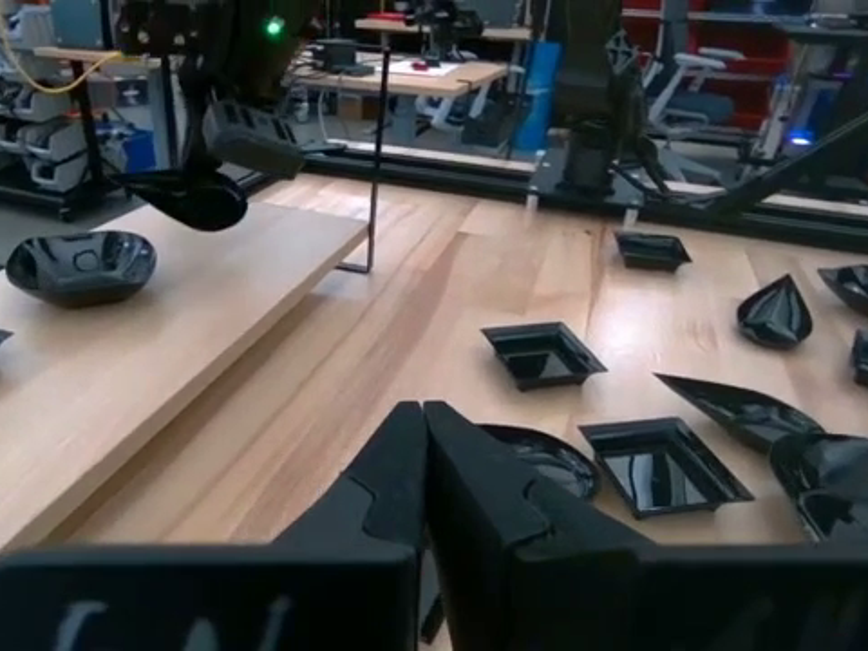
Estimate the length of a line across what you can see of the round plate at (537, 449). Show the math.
Physical size ≈ 5.7 cm
Edges: (504, 425), (599, 488)
Apparent size = sqrt((599 - 504)^2 + (488 - 425)^2) = 114 px
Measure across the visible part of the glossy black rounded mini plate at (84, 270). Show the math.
Physical size ≈ 8.8 cm
Edges: (8, 277), (154, 262)
Apparent size = sqrt((154 - 8)^2 + (277 - 262)^2) = 147 px
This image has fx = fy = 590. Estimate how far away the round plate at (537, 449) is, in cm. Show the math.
Distance = focal length * physical size / apparent size = 590 * 5.7 / 114 = 29.5 cm
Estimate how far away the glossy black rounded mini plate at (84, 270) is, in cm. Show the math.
Distance = focal length * physical size / apparent size = 590 * 8.8 / 147 = 35.3 cm
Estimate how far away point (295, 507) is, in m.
0.288
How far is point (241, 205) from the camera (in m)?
0.432
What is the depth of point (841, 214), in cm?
64.4
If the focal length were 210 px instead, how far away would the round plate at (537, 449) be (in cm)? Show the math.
Distance = focal length * physical size / apparent size = 210 * 5.7 / 114 = 10.5 cm
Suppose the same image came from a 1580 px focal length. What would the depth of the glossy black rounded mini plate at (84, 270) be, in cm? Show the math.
Distance = focal length * physical size / apparent size = 1580 * 8.8 / 147 = 94.6 cm
